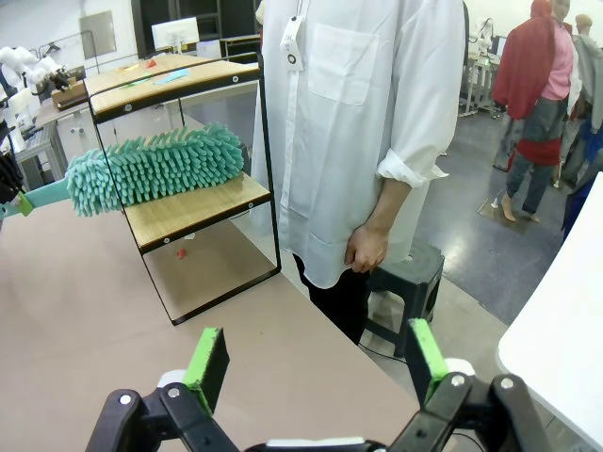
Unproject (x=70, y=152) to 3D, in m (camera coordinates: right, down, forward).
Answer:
(-2.241, -0.782, 2.680)

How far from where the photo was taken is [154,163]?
46.9cm

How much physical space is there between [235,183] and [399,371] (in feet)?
3.63

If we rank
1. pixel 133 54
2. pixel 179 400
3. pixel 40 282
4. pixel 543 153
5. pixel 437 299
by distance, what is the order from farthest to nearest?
pixel 133 54
pixel 543 153
pixel 437 299
pixel 40 282
pixel 179 400

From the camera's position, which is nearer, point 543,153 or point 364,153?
point 364,153

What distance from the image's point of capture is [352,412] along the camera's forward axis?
15.21 inches

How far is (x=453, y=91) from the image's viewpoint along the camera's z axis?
48.7 centimetres

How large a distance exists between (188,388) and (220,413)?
34.5 cm

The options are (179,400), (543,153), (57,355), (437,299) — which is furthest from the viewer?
(543,153)

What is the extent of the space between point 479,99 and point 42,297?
479.3cm

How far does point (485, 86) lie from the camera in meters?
3.81

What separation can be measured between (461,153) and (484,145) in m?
0.44

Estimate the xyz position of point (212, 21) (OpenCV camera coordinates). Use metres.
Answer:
(-1.862, -4.377, 5.906)

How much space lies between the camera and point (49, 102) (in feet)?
6.84

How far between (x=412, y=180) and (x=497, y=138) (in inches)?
136.53

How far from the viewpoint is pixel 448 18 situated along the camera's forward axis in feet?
1.38

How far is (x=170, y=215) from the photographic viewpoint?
457 millimetres

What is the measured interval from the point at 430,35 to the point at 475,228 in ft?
6.00

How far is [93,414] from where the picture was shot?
14.37 inches

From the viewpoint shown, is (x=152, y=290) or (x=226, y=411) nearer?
(x=226, y=411)

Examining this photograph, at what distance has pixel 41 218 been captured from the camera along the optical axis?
760 mm

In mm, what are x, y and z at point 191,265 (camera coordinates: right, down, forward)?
(-208, 60, 614)

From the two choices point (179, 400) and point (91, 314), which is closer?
point (179, 400)
